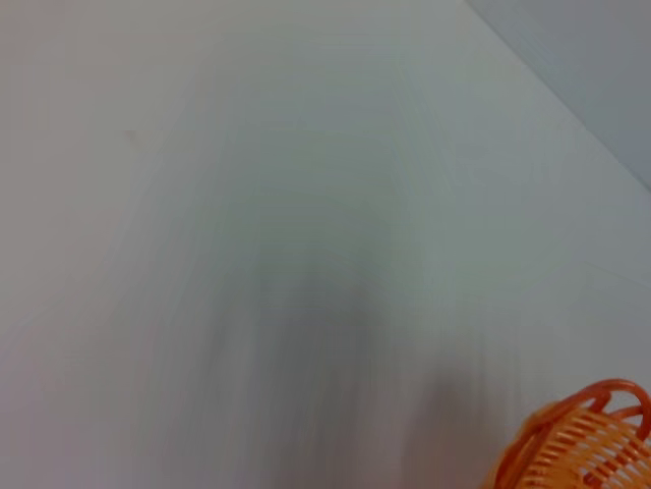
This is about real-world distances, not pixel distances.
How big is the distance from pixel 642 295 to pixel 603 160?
10.8 cm

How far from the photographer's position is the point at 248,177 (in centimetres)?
21.7

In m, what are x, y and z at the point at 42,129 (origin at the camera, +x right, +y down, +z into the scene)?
(-0.075, -0.032, 0.170)

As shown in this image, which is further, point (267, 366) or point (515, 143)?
point (515, 143)

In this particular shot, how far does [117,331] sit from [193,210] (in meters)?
0.05

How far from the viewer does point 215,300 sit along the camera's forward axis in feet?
0.62

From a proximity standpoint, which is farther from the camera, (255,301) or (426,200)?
(426,200)

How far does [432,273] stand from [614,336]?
17.8cm

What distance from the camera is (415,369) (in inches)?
9.63

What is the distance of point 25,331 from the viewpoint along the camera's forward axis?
15.0cm

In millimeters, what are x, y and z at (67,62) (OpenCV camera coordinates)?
(-73, -54, 183)

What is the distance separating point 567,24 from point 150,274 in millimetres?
342

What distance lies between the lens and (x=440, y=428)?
0.799 ft

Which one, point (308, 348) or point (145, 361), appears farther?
point (308, 348)

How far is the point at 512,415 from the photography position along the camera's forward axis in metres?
0.28

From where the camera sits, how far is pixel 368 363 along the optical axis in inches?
8.96

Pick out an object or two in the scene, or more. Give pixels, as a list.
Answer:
- basket (590, 439)

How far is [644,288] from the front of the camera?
1.470 ft
